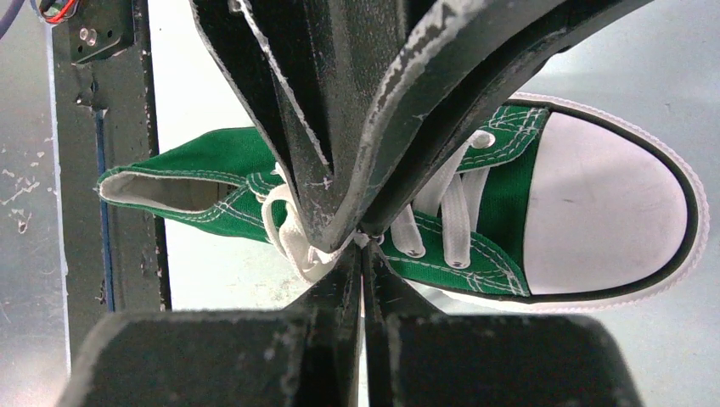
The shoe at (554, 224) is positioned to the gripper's right.
